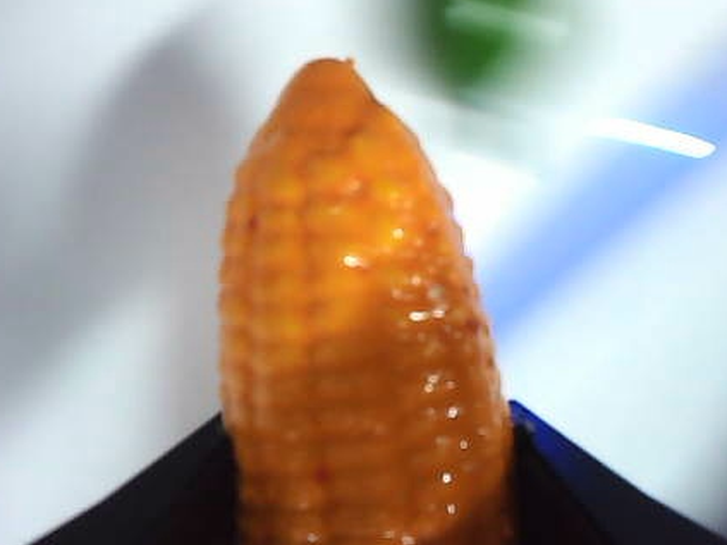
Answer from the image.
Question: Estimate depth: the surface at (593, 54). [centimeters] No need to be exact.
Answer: 21

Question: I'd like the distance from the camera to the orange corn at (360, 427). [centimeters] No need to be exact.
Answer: 10

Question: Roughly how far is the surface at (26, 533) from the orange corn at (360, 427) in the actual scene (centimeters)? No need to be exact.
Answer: 14

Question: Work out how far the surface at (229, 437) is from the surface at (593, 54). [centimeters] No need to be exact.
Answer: 15

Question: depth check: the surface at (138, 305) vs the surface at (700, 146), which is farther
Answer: surface at (700, 146)

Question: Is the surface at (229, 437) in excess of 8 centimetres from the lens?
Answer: Yes

